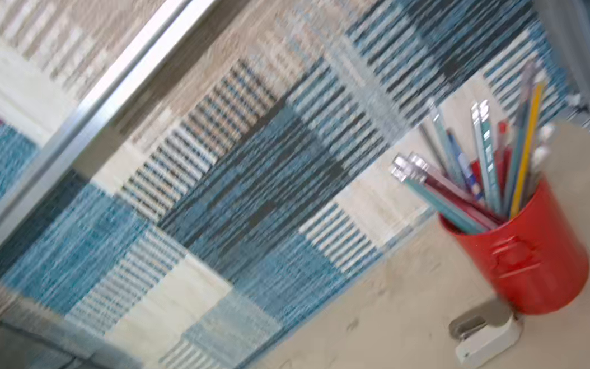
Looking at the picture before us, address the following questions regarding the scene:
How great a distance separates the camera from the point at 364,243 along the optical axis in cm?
57.9

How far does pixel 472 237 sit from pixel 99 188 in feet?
1.577

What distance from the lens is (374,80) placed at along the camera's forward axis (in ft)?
1.620

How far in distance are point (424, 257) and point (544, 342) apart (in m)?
0.198

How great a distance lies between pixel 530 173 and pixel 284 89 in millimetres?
313

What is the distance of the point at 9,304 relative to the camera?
626 mm

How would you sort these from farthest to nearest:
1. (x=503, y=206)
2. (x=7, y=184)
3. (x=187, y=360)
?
(x=187, y=360), (x=7, y=184), (x=503, y=206)

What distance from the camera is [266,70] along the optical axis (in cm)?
49.5

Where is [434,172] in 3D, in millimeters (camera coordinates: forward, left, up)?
(331, -128, 10)

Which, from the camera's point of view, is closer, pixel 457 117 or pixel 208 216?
pixel 457 117

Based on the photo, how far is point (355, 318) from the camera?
502mm

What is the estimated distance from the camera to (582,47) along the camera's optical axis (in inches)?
17.21

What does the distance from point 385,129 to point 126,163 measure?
13.51 inches

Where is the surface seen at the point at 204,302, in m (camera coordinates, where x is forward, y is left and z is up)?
(0.624, 0.142, -0.179)

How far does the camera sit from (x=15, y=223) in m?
0.532

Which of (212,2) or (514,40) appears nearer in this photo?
(212,2)

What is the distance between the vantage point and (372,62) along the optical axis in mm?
487

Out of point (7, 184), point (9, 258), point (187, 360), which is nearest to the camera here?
point (7, 184)

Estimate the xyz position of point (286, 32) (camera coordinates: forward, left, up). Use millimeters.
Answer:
(478, 5, 164)

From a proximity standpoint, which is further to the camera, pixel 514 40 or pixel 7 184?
pixel 7 184

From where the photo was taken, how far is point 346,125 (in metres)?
0.516

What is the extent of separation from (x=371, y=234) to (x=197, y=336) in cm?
33.7

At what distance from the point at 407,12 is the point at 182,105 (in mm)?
295
